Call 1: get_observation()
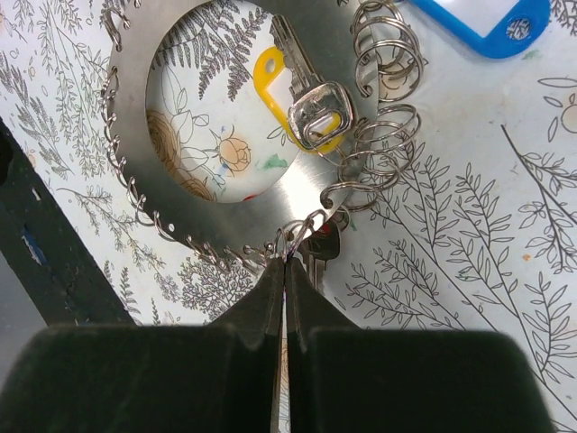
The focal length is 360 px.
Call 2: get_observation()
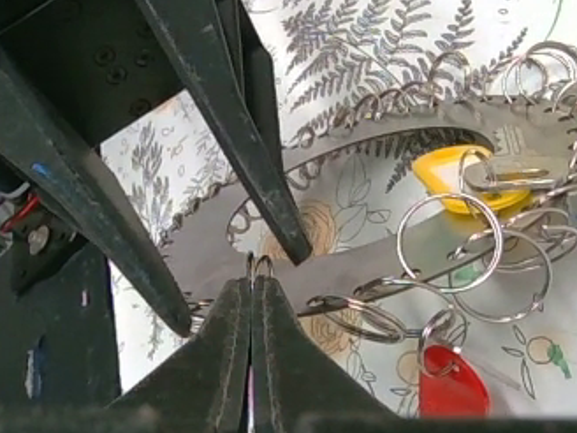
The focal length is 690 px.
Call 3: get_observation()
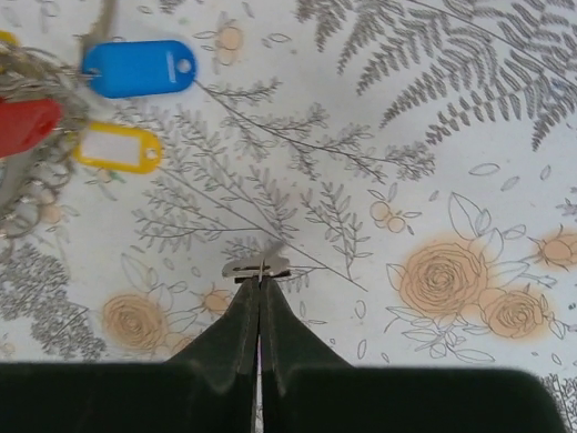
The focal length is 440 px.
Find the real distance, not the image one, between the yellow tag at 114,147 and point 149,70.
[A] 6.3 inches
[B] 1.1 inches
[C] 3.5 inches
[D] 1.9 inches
D

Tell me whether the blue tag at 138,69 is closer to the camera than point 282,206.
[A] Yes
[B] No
A

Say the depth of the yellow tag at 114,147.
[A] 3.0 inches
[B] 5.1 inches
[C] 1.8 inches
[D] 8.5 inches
D

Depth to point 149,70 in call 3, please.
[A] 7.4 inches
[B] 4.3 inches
A

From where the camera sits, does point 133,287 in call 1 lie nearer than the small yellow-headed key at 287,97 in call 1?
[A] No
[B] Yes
A

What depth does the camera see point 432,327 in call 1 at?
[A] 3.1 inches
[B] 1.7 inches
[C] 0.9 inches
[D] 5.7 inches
D

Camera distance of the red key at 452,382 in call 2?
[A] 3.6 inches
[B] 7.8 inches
B

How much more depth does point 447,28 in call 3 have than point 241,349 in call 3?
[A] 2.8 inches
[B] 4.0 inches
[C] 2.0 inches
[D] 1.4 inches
B

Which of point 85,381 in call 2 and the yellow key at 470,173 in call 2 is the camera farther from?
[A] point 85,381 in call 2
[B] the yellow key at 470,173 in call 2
A

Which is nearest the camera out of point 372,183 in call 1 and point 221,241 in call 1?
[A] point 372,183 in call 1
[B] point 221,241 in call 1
A

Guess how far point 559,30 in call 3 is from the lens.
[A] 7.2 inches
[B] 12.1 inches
A

